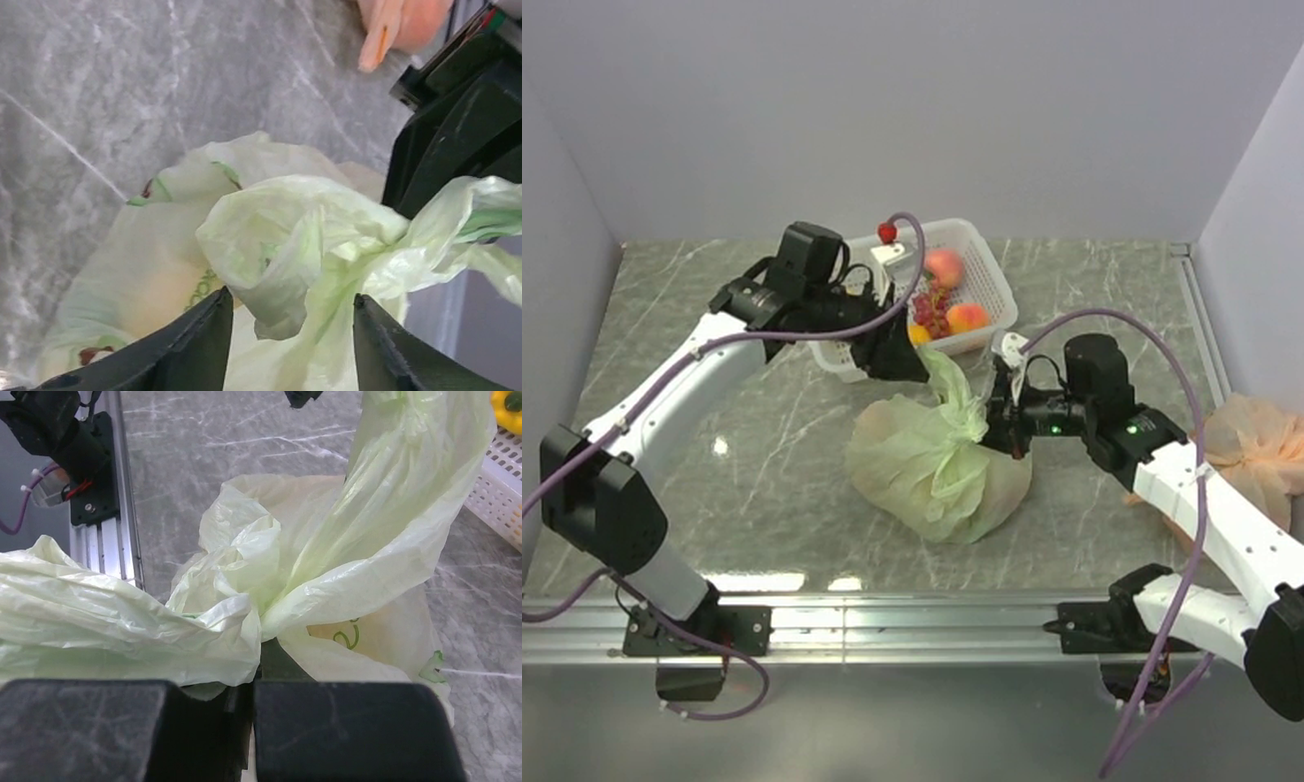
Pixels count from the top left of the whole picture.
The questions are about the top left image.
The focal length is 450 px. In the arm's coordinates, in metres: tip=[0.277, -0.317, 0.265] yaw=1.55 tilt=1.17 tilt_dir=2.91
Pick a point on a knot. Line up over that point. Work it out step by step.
Knot: at (386, 253)
Where the gripper would land: (292, 302)
Gap right in the picture ≈ 0.053 m
Gap up in the picture ≈ 0.026 m
Picture right, in the arm's axes = (cos(yaw), sin(yaw)) = (cos(1.55), sin(1.55)) = (0.021, 1.000)
Picture up, in the arm's axes = (-sin(yaw), cos(yaw)) = (-1.000, 0.021)
Move = gap right * picture right + gap up * picture up = 0.053 * (0.021, 1.000) + 0.026 * (-1.000, 0.021) = (-0.025, 0.054) m
Target = tip + move = (0.277, -0.317) + (-0.025, 0.054) = (0.252, -0.263) m
Length of the move = sqrt((-0.025)^2 + 0.054^2) = 0.060 m
Already lined up (within 0.02 m)? 0.060 >= 0.02, so no
